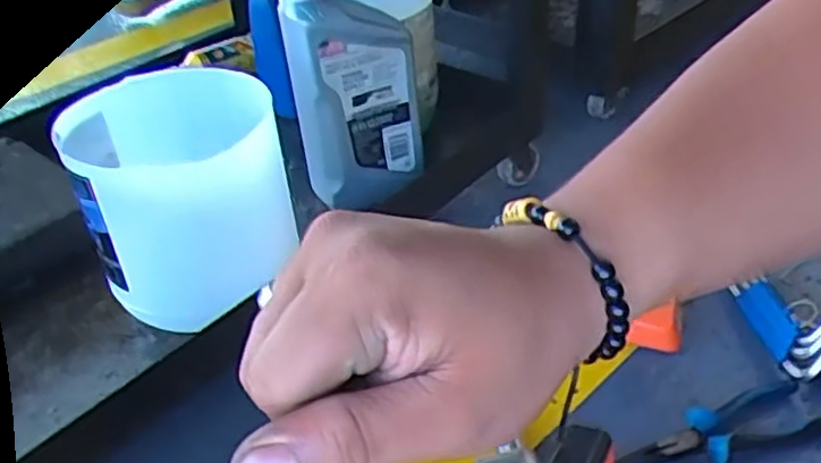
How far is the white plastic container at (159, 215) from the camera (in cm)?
62.5
